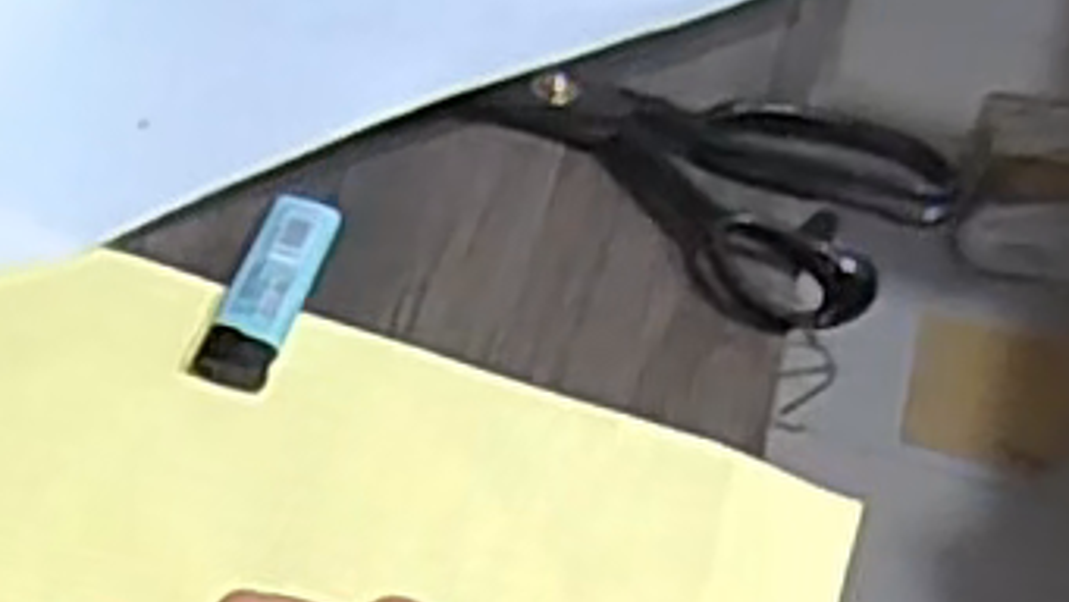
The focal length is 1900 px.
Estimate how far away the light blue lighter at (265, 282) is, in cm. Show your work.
Edges: (316, 200), (218, 387)
True size ≈ 6.5 cm
Size in the image = sqrt((316 - 218)^2 + (387 - 200)^2) = 211 px
Depth = focal length * true size / size in the image = 1900 * 6.5 / 211 = 58.5 cm
